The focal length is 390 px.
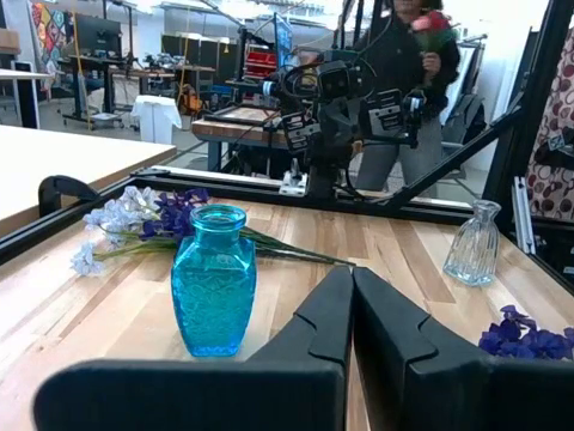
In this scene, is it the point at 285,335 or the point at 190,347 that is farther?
the point at 190,347

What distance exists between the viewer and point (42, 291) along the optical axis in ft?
1.424

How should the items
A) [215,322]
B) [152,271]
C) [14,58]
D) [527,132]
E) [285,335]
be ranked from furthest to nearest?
[14,58] → [527,132] → [152,271] → [215,322] → [285,335]

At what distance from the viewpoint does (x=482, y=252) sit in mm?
515

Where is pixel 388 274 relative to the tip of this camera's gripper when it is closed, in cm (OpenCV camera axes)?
(12.2, 6.3, 42.2)

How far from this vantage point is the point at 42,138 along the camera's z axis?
3.835 ft

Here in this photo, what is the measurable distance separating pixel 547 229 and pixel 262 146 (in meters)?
1.325

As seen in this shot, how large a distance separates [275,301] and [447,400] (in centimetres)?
41.1

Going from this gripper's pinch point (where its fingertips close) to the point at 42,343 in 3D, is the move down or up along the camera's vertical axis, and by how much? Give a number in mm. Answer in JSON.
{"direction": "down", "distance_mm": 93}

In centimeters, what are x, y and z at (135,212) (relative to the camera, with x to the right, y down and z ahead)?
(-20.8, -0.4, 55.3)

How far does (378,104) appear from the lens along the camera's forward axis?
57.3cm

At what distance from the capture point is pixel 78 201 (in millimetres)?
655

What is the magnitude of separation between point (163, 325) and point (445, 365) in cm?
38.0

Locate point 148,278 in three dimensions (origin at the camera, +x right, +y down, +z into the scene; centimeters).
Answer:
(-16.4, 7.5, 47.7)

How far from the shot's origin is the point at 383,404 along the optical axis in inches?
2.87

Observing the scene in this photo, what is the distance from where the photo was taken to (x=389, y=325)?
7.0 cm

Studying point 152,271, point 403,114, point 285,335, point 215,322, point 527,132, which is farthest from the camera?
point 527,132

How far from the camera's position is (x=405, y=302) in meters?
0.080

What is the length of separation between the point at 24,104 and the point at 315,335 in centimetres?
447.4

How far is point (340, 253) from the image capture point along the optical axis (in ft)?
1.927

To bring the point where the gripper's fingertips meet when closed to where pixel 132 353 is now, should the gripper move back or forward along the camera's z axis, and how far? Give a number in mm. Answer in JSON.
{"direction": "forward", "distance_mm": 244}

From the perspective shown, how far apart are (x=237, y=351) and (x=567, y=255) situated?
723mm

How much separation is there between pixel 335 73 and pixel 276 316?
0.352 metres

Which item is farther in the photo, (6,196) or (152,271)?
(6,196)

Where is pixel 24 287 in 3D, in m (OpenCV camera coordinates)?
(-0.281, 0.078, 0.436)

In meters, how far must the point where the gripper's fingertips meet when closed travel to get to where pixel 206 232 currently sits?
0.211

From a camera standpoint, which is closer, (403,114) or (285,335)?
(285,335)
